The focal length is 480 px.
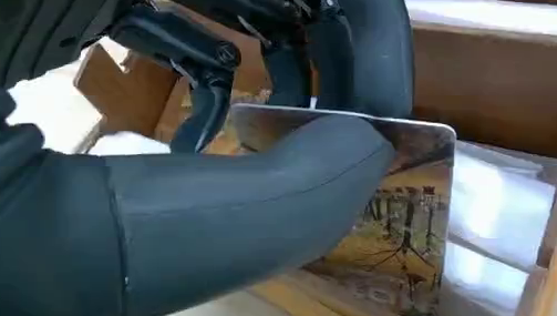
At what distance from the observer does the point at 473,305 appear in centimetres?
17.7

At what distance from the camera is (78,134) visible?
33.7cm

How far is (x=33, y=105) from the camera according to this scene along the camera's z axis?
1.250ft

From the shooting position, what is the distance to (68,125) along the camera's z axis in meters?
0.348
